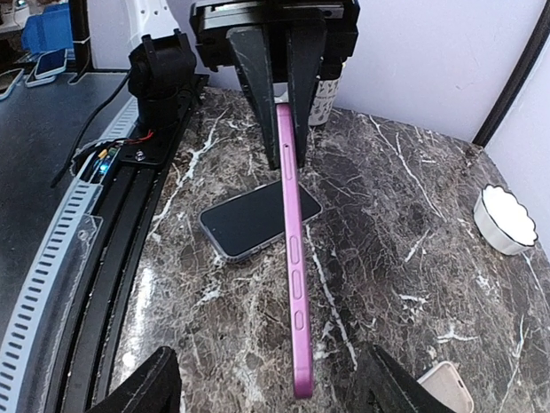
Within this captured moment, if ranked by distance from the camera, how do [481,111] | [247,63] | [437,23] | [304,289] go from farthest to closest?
[481,111] → [437,23] → [247,63] → [304,289]

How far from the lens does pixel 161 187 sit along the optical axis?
1.221 feet

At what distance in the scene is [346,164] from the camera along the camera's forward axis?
475 mm

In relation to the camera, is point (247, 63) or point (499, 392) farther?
point (499, 392)

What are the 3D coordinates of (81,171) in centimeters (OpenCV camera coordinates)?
(-27.0, -4.9, 36.3)

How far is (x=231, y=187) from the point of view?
39.6 centimetres

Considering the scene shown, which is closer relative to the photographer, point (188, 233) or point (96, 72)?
point (188, 233)

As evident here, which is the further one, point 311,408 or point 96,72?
point 96,72

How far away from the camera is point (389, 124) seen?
0.606 m

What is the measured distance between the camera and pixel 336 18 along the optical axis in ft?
0.518

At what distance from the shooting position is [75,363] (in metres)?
0.212

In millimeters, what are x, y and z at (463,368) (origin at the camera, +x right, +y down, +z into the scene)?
(222, 188, 274)

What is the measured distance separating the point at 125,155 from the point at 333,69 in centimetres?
31.7

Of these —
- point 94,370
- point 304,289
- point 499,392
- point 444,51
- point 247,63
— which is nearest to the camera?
point 304,289

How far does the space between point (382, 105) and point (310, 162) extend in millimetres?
320

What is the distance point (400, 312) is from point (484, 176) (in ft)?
1.472

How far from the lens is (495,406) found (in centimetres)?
24.2

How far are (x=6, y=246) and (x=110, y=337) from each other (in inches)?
7.22

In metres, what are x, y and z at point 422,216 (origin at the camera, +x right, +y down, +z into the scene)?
(0.227, 0.015, 0.431)

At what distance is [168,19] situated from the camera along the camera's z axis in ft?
1.093

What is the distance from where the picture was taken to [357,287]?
12.97 inches

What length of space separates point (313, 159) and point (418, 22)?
388 millimetres

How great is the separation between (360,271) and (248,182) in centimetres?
18.6
